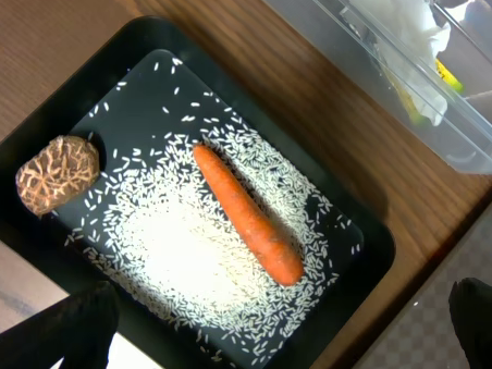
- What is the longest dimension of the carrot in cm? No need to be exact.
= 14
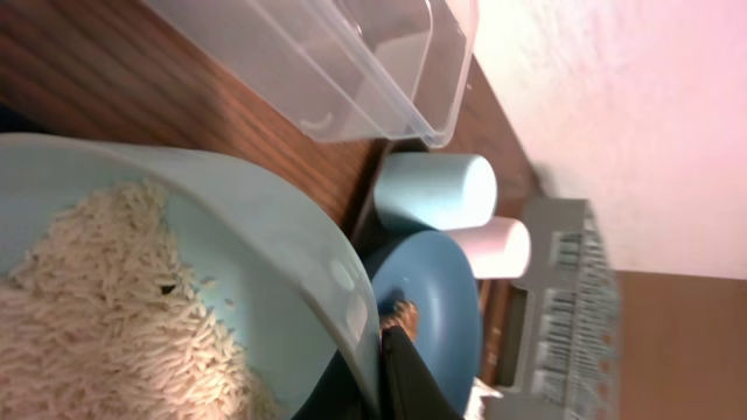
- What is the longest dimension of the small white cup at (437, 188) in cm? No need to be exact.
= 10
